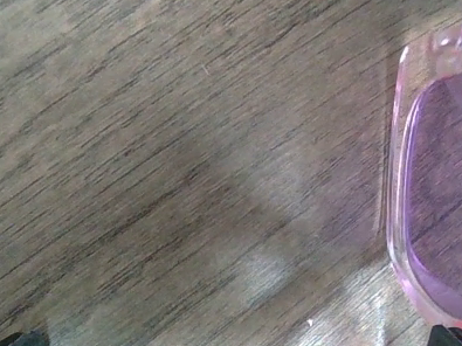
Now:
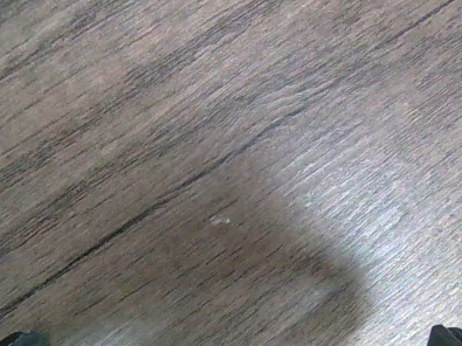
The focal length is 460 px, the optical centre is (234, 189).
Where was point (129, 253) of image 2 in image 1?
out of view
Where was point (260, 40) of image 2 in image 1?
out of view
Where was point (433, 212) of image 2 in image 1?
out of view
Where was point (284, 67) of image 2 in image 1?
out of view
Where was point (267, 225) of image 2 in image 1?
out of view
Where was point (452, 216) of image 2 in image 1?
out of view
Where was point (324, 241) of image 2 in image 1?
out of view
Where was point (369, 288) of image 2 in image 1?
out of view
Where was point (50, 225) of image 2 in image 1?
out of view
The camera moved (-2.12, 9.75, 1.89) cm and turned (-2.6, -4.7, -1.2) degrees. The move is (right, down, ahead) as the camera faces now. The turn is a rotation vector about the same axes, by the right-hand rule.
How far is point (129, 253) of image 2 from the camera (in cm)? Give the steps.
Same point in image 1: out of view, so can't triangulate
Depth by eye ≈ 9.8 cm
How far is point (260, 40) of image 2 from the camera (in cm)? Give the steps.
Same point in image 1: out of view, so can't triangulate
Depth by eye ≈ 9.5 cm
